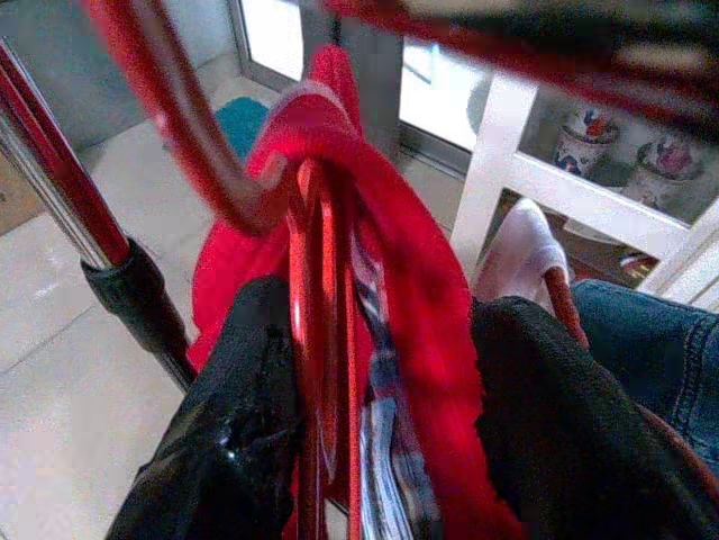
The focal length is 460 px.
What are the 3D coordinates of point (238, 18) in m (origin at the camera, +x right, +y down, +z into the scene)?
(-0.376, -0.752, 1.391)

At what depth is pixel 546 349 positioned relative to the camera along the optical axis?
7.3cm

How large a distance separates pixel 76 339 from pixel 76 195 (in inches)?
36.45

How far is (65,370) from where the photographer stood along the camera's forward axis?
0.916m

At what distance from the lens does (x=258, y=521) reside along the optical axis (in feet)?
0.197

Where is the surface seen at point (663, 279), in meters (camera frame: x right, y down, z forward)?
(0.411, 0.022, 0.616)

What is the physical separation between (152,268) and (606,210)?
1.876 feet

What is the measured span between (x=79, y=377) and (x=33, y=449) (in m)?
0.140

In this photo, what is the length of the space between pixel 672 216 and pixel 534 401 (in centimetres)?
63.4

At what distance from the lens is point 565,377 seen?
0.067 m

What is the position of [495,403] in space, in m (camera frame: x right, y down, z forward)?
(0.025, 0.026, 0.084)

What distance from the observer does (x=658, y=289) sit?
0.628 meters

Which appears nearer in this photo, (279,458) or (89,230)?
(279,458)

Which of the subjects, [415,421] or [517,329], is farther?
[415,421]

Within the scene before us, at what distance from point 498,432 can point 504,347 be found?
1.5 cm

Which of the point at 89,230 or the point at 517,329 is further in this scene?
the point at 89,230

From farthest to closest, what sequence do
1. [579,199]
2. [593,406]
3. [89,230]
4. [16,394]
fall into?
[16,394] → [579,199] → [89,230] → [593,406]

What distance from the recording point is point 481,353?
0.092 m

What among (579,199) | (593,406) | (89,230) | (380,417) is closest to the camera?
(593,406)

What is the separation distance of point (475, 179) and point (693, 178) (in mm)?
281

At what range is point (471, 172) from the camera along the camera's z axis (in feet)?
2.167

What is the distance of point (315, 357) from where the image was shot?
7.8 centimetres

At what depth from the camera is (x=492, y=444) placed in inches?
3.26
